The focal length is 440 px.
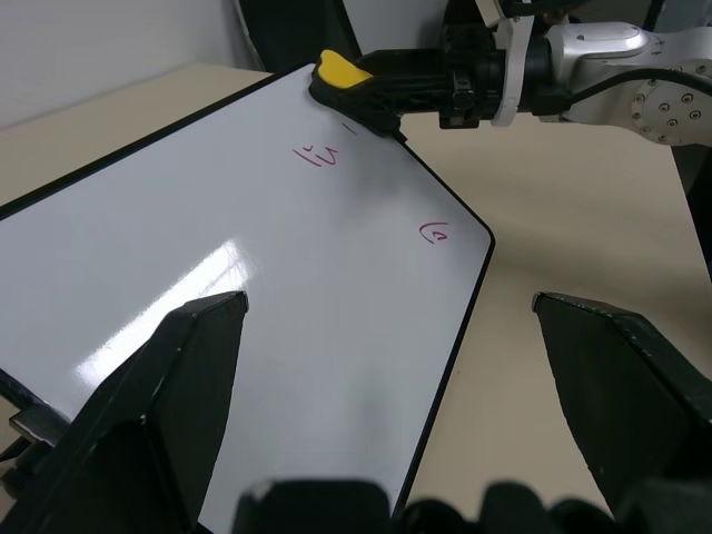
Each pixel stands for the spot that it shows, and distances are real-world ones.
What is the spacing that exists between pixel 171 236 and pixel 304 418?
9.3 centimetres

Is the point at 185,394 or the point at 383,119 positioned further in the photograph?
the point at 383,119

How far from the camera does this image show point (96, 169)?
0.173 metres

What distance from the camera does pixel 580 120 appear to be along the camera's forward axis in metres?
0.279

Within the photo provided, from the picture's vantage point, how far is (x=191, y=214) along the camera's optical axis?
19.3 cm

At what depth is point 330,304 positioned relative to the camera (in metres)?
0.217

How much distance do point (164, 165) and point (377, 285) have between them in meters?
0.122

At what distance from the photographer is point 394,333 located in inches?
9.16

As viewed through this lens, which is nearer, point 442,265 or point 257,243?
point 257,243

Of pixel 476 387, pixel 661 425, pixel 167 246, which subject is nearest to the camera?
pixel 661 425

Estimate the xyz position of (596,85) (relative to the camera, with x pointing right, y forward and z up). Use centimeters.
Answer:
(14.2, 25.7, 11.0)

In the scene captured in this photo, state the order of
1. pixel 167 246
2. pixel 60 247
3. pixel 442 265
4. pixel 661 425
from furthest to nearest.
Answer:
pixel 442 265, pixel 167 246, pixel 60 247, pixel 661 425

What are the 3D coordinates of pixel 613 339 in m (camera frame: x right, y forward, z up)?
(0.044, 0.074, -0.012)

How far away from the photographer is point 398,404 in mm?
212

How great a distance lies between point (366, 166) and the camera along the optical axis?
0.948 feet

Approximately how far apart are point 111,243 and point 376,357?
127 mm

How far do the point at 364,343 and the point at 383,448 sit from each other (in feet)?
0.164

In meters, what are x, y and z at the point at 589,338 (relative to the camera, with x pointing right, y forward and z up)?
(0.043, 0.081, -0.013)

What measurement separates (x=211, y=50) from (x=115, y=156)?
751 millimetres

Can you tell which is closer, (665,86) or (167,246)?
(167,246)

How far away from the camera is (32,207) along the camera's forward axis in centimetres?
15.2

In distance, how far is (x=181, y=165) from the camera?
0.659 ft

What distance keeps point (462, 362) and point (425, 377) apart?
37mm
